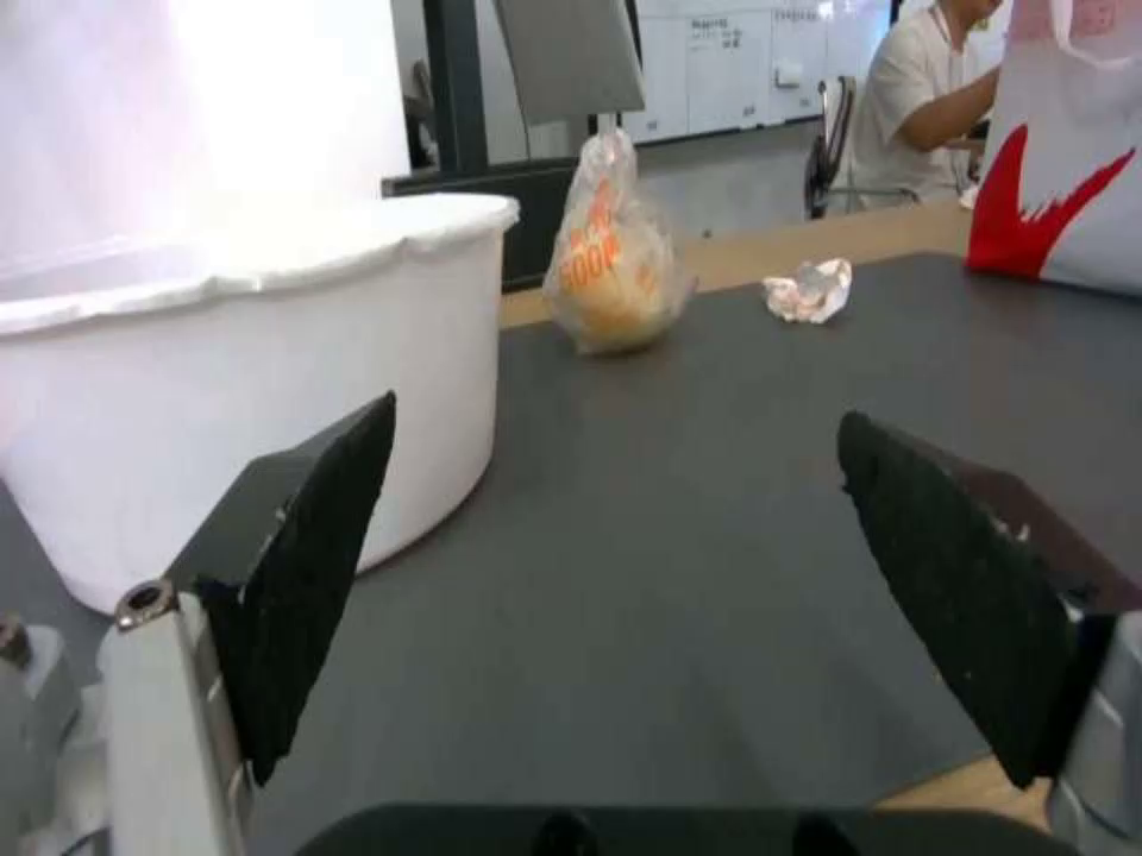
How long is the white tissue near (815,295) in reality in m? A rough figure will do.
0.06

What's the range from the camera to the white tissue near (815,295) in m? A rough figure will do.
0.40

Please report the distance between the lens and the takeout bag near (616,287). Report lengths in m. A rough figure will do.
0.35

